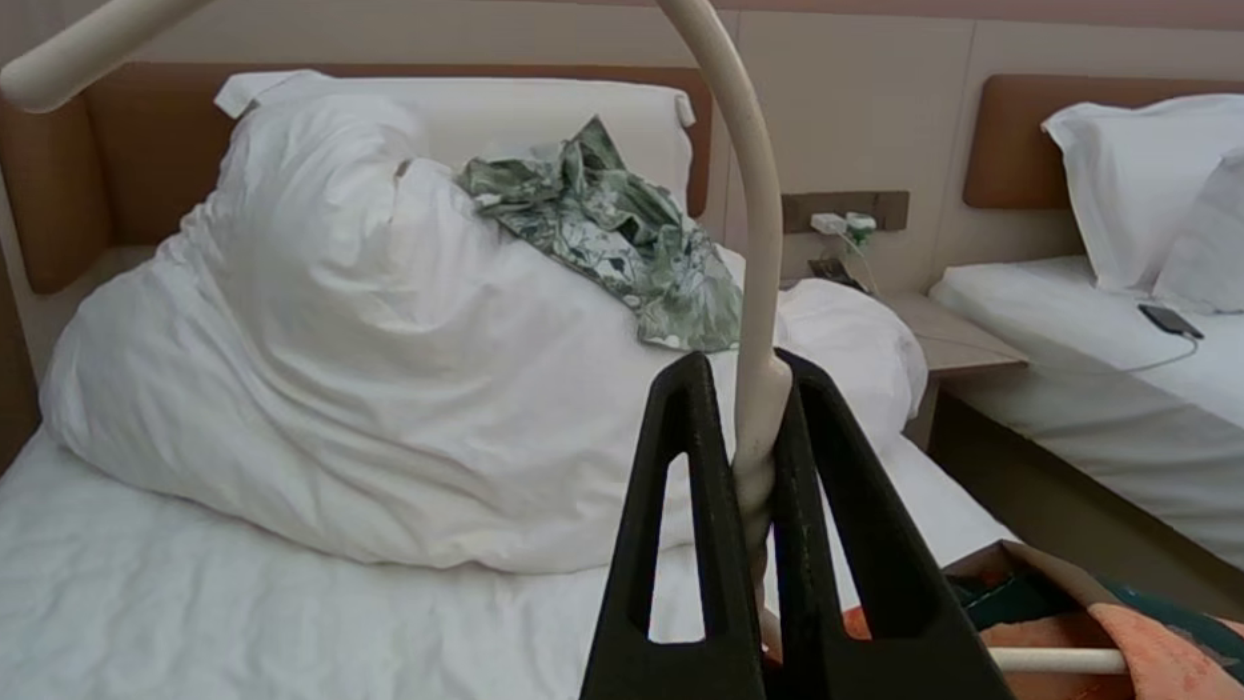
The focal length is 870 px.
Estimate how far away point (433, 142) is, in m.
1.29
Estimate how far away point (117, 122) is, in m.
1.36
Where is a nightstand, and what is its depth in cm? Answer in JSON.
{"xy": [956, 350], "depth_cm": 175.7}
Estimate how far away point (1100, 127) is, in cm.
186.9
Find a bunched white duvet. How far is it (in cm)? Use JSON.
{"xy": [344, 370], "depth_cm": 90.7}
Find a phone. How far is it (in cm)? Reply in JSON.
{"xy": [1168, 319], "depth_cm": 170.0}
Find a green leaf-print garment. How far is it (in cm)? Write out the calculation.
Location: (609, 227)
Edges: (530, 156), (715, 351)
Size in the image = sqrt((715 - 530)^2 + (351 - 156)^2) = 269 px
Real size: about 32.0 cm
Distance from the camera = focal length * real size / size in the image = 870 * 32.0 / 269 = 103.5 cm
